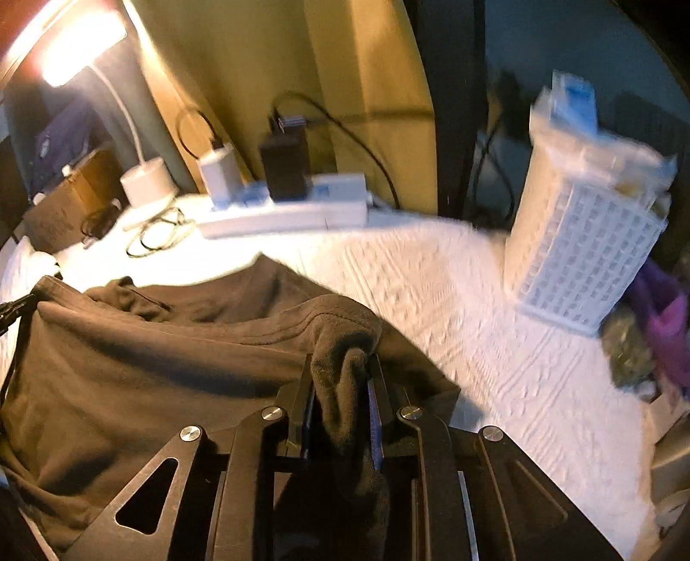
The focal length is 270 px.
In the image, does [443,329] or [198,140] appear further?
[198,140]

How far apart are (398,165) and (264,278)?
158mm

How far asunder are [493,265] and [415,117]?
0.467 feet

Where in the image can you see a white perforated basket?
(581, 241)

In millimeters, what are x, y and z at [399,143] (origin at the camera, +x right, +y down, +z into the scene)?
(50, -134, 201)

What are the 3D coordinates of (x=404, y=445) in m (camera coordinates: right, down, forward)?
(0.018, 0.043, 0.068)

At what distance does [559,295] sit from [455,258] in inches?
3.84

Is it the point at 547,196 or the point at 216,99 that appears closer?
the point at 547,196

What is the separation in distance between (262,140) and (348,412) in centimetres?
23.1

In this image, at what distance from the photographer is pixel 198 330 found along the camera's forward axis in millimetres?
171

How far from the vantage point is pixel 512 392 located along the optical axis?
5.30 inches

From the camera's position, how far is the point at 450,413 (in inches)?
5.04

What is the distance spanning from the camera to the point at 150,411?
138mm

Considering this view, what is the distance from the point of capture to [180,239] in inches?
10.80

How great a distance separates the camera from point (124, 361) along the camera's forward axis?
15.3 centimetres

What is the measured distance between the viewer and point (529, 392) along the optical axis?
132 millimetres

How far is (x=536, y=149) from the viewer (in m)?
0.124

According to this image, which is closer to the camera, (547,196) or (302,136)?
(547,196)
